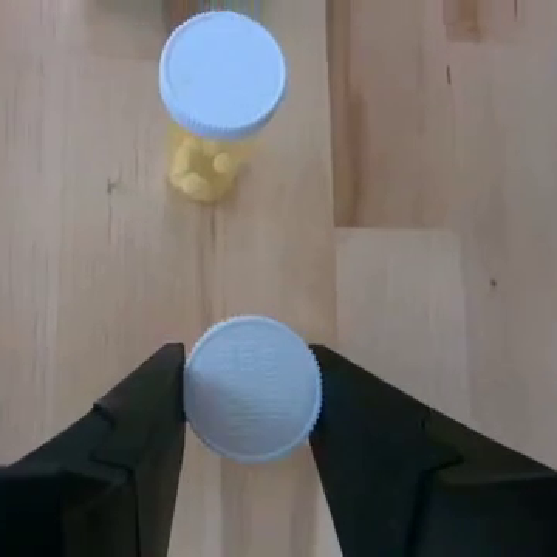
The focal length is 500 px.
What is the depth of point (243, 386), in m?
0.09
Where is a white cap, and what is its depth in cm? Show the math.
Location: (223, 64)
Endpoints: (160, 75), (285, 75)
Apparent size = 285 - 160 = 125 px
Actual size: about 2.6 cm
Depth = focal length * actual size / apparent size = 500 * 2.6 / 125 = 10.4 cm
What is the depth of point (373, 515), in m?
0.07
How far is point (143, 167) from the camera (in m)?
0.16
